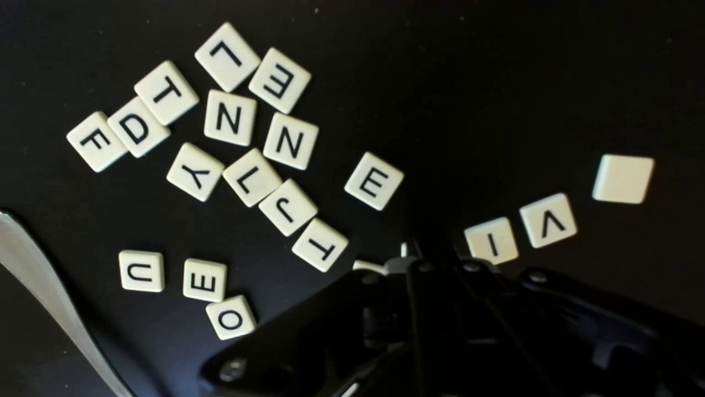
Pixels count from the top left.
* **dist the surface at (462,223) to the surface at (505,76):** 6 centimeters
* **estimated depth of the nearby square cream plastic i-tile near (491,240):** 17 centimeters
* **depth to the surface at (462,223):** 17 centimeters
